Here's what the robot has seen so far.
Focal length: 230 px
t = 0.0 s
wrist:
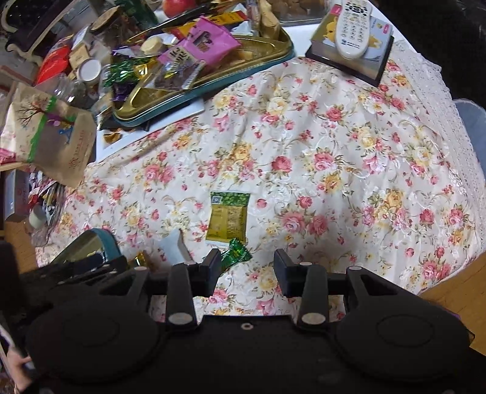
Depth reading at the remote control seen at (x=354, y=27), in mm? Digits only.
223
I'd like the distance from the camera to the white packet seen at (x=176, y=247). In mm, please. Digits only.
281
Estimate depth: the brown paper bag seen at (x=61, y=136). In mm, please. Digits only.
293
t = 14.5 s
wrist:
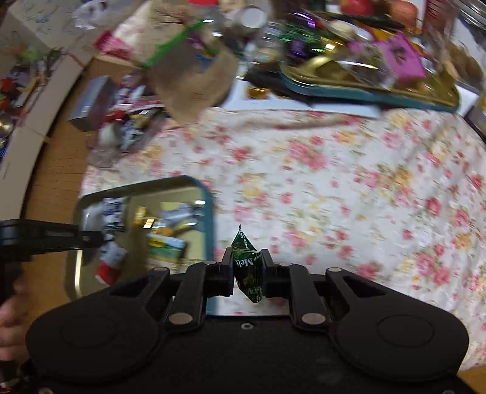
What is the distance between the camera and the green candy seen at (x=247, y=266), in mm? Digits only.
132
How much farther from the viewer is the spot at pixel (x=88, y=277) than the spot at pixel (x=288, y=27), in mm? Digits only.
48
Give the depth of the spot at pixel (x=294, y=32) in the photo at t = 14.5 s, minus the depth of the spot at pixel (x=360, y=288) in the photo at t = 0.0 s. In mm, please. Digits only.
191
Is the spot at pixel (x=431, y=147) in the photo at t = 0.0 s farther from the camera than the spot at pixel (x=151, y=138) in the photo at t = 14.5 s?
no
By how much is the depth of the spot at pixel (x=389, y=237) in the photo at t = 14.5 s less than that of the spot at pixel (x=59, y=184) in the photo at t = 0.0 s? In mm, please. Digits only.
117
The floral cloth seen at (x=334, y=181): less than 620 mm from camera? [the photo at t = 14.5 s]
yes
